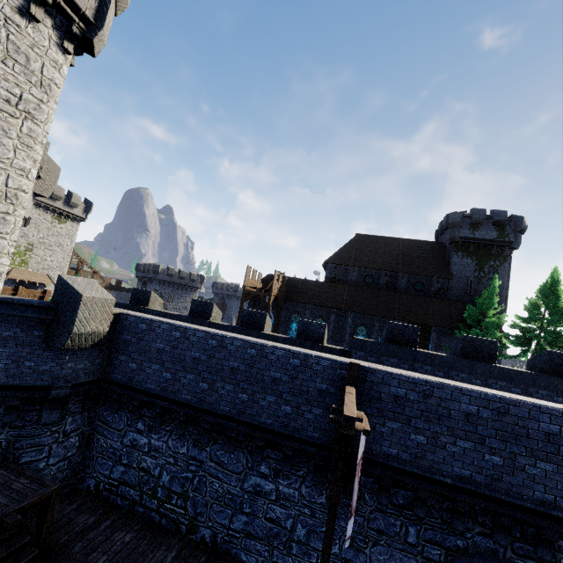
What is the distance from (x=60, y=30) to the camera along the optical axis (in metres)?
8.84

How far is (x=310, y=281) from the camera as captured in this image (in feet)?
120

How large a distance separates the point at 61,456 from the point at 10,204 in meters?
8.82

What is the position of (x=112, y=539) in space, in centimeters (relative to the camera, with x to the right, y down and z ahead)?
(-544, 829, 904)

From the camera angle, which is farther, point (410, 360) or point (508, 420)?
point (410, 360)

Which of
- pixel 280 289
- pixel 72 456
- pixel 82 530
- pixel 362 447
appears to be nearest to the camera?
pixel 362 447

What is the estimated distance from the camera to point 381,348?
12.0 m

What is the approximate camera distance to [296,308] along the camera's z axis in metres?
35.1

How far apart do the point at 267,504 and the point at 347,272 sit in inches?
1210

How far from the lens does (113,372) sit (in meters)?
10.8

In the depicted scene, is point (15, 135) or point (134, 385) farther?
point (134, 385)

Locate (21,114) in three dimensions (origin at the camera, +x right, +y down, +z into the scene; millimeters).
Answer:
(-7597, -4872, 8227)

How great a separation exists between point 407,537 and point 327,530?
2.31 metres

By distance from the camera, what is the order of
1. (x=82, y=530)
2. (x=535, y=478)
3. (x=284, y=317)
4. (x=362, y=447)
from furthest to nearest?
(x=284, y=317) → (x=82, y=530) → (x=535, y=478) → (x=362, y=447)

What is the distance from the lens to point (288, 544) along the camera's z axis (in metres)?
8.87

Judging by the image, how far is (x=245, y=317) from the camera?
47.1ft

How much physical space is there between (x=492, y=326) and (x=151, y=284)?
55408mm

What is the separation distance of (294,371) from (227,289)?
210 feet

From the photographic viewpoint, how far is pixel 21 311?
865 centimetres

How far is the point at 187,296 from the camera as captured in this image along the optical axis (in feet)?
202

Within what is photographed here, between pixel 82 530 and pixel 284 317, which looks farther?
pixel 284 317

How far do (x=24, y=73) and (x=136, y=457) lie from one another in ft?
42.7

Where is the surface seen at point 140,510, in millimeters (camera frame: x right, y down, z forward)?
(-5114, 8300, 10195)
